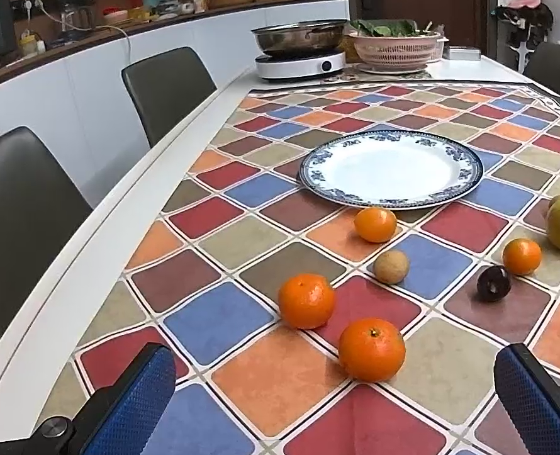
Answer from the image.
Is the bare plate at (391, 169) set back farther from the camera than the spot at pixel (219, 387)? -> Yes.
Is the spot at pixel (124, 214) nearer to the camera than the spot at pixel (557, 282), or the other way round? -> The spot at pixel (557, 282).
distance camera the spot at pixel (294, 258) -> 34.2 cm.
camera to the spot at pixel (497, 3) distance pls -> 188.2 cm.
